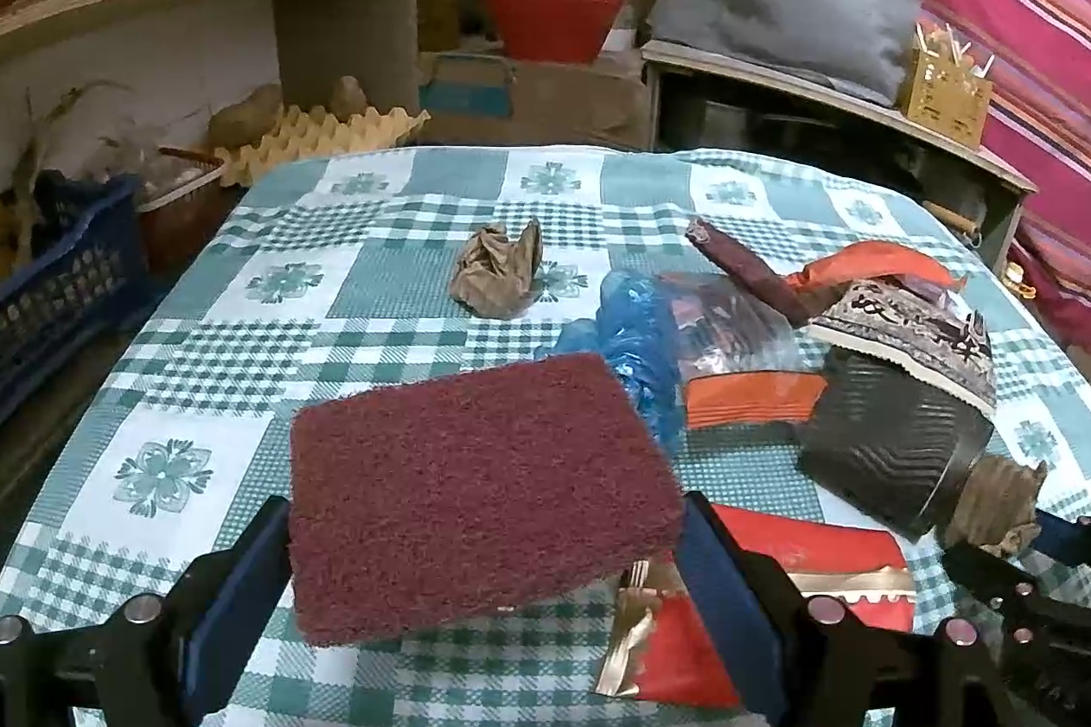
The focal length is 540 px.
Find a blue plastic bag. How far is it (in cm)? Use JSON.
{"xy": [634, 331], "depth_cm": 21.4}
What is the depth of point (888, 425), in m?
0.16
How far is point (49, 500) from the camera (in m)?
0.18
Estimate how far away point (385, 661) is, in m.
0.14
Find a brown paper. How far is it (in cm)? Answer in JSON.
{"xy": [494, 272], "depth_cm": 27.0}
